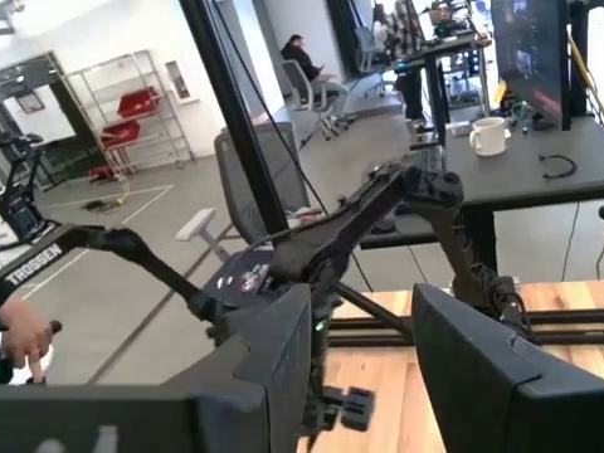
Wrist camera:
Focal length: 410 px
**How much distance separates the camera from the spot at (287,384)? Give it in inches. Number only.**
2.7

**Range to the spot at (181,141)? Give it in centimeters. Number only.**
567.3

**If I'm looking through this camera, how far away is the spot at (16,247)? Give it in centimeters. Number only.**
432.4

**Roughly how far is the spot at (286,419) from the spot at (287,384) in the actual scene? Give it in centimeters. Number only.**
0.6

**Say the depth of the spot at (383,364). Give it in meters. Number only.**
0.825

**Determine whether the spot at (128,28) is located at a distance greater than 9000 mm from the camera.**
Nope

